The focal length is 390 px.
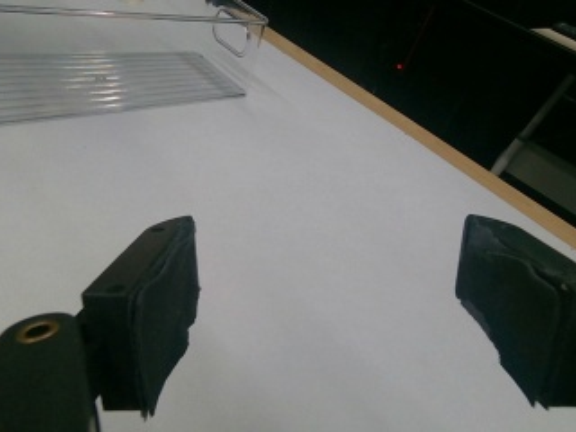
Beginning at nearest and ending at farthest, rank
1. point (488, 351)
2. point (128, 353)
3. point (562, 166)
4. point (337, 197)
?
point (128, 353)
point (488, 351)
point (337, 197)
point (562, 166)

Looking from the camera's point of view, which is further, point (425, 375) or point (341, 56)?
point (341, 56)

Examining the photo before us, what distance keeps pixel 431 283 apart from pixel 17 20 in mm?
428

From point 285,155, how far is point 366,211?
82 millimetres

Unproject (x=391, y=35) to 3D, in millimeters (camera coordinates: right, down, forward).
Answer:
(445, -778, 1667)

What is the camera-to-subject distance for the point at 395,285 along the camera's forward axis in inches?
9.89

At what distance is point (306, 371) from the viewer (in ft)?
0.620

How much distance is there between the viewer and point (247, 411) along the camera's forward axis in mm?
168

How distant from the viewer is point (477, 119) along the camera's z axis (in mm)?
1613

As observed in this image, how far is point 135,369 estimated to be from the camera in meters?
0.067

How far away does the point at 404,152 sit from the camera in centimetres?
40.1

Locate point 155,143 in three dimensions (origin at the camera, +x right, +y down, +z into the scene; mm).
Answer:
(-97, -54, 289)

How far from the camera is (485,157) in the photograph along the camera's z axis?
63.36 inches

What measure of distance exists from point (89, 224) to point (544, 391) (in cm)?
21.6

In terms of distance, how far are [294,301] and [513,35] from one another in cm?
101.1

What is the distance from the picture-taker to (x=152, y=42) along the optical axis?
0.413m

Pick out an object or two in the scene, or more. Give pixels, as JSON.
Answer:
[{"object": "clear tray", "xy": [78, 76]}]

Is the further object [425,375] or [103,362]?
[425,375]
